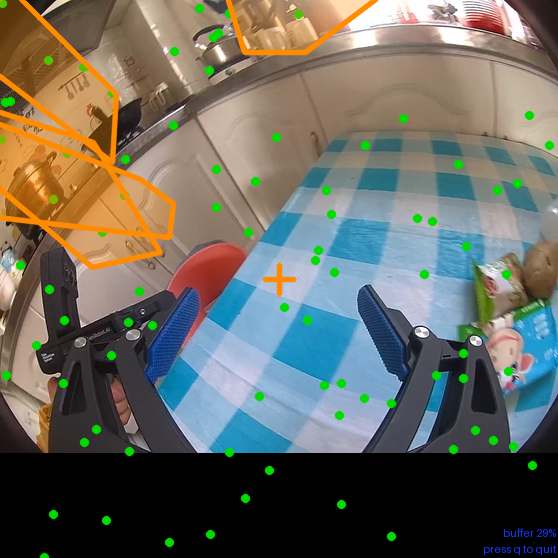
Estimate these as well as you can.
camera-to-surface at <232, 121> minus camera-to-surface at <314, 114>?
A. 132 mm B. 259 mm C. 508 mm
A
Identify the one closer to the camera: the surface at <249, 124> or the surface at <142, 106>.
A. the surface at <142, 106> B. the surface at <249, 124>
B
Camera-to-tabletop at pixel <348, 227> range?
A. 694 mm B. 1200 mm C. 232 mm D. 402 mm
C
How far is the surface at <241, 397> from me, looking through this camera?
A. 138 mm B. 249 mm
A
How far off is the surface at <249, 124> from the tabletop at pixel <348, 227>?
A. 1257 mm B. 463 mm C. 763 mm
B
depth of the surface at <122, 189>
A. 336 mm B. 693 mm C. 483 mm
C
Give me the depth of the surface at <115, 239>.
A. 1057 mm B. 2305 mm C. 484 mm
C
